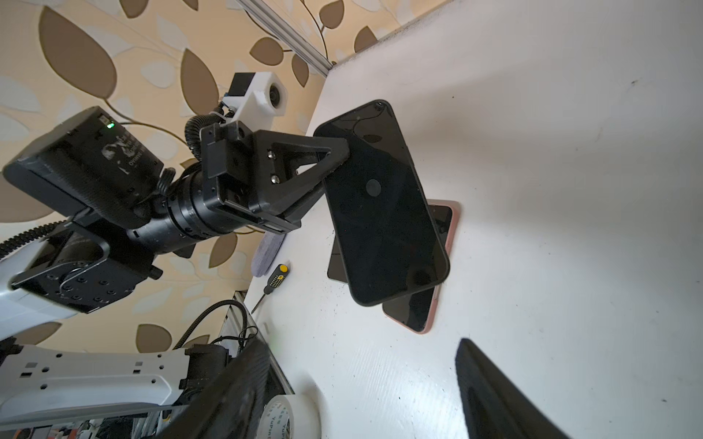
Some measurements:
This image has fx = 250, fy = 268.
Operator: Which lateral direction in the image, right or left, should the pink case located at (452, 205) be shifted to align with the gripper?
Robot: left
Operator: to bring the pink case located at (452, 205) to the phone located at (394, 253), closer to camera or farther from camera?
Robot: closer
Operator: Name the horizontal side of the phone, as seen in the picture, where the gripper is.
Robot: left
